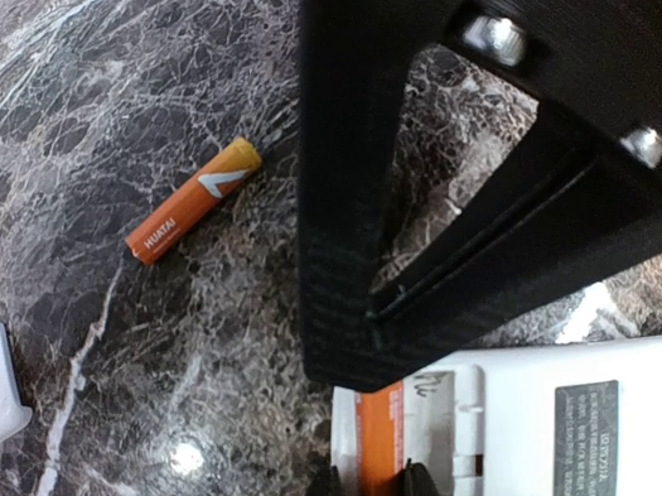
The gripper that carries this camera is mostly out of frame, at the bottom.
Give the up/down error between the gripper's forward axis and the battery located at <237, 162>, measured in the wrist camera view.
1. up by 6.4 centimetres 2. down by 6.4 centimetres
1
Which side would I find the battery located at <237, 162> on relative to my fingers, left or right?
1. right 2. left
2
